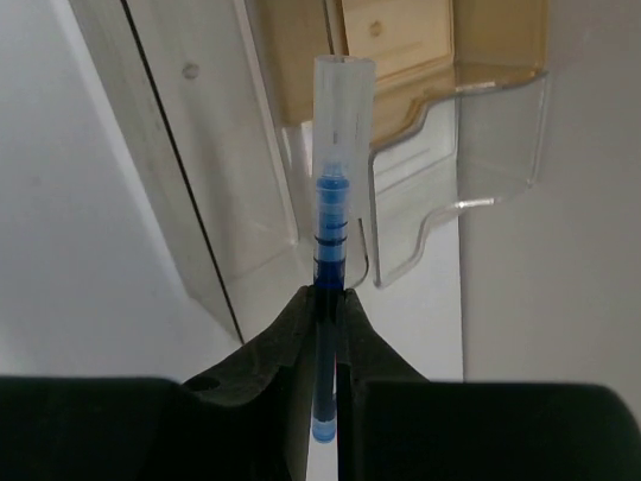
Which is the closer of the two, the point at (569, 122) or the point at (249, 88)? the point at (249, 88)
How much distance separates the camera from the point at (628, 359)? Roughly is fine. about 319 mm
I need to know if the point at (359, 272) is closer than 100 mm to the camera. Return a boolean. false
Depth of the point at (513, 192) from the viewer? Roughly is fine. about 335 mm
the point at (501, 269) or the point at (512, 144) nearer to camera the point at (512, 144)
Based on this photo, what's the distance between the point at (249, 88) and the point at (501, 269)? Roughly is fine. about 259 mm
